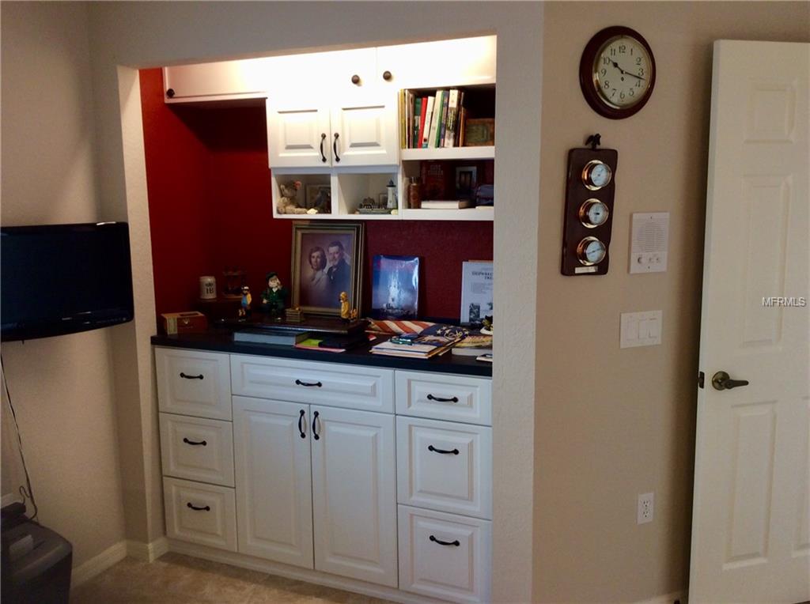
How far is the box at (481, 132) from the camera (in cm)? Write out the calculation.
Edge pixels: (464, 132), (494, 132)
Actual size ≈ 11.1 cm
Size in pixels = 494 - 464 = 30 px
Focal length ≈ 750 px
Depth = focal length · actual size / size in pixels = 750 · 11.1 / 30 = 277.5 cm
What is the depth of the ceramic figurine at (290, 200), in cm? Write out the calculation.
Edge pixels: (291, 180), (291, 214)
Actual size ≈ 13.7 cm
Size in pixels = 214 - 180 = 34 px
Depth = focal length · actual size / size in pixels = 750 · 13.7 / 34 = 302.2 cm
